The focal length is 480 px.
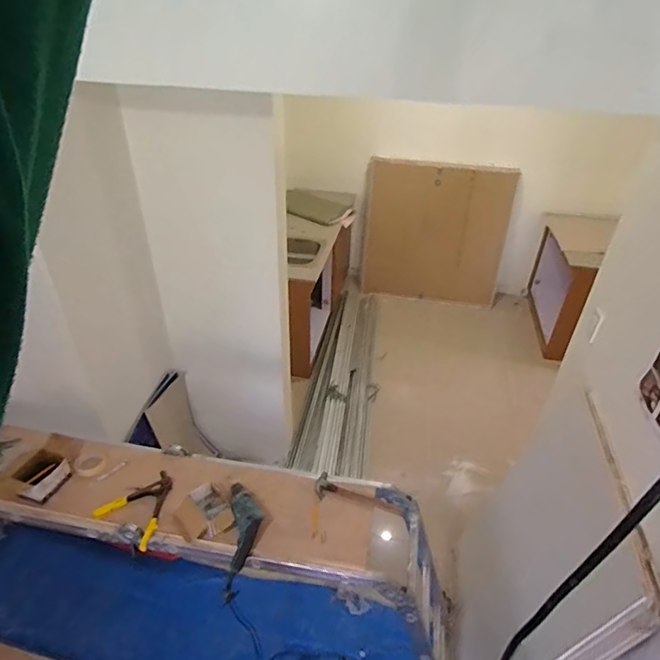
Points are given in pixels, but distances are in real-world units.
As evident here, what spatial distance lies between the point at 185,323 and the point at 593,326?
1.90 meters

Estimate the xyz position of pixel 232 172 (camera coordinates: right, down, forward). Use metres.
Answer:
(-0.427, -0.691, 2.100)

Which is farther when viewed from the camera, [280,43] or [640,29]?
[280,43]

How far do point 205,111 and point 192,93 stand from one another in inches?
3.37

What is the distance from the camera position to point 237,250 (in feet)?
7.76

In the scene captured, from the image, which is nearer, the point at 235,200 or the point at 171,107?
the point at 171,107

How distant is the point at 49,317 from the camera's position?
178.7 cm

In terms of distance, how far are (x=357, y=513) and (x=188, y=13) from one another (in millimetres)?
1536

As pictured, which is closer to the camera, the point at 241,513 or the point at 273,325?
the point at 241,513

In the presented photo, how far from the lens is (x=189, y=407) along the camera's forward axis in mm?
2637

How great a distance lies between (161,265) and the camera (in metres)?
2.34

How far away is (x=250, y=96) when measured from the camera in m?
1.82

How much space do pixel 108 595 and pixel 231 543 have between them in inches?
49.71

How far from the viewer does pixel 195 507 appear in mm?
1509

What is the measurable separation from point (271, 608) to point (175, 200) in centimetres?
194.4

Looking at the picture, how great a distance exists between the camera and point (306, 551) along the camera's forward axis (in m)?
1.52

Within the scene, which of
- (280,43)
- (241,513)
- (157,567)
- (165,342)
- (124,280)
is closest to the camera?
(280,43)

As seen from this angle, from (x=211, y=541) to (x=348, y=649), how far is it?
3.559 ft

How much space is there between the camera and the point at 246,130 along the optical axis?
1951 mm

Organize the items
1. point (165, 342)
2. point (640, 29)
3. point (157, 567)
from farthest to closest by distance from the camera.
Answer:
point (157, 567)
point (165, 342)
point (640, 29)

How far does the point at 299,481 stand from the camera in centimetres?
170.5

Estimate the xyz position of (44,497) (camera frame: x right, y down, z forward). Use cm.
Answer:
(-96.4, 56.5, 161.6)

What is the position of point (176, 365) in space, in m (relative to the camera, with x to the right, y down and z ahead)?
(-0.821, 0.188, 2.566)
